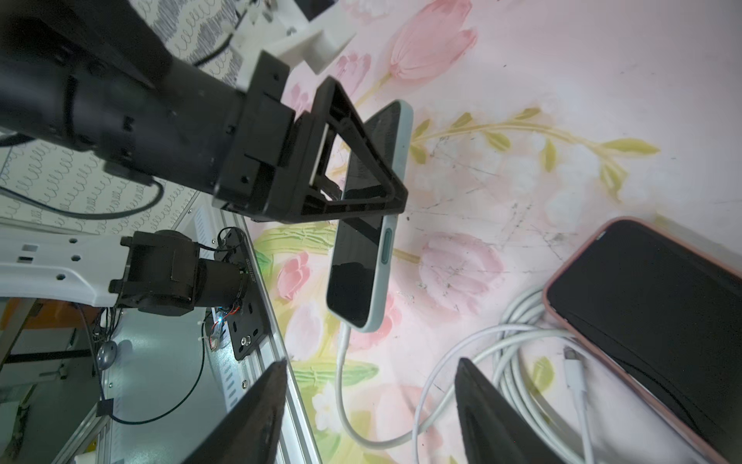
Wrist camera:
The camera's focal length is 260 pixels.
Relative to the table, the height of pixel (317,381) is 0.0 cm.
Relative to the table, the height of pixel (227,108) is 19.0 cm.
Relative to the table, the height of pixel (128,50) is 22.5 cm.
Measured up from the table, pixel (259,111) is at 18.6 cm.
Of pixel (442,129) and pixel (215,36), pixel (442,129) is lower.
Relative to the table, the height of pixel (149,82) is 21.7 cm.
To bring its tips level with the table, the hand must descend 14.9 cm.
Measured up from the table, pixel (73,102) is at 23.3 cm.
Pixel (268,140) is 18.0 cm above the table.
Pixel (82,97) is 23.1 cm above the table.
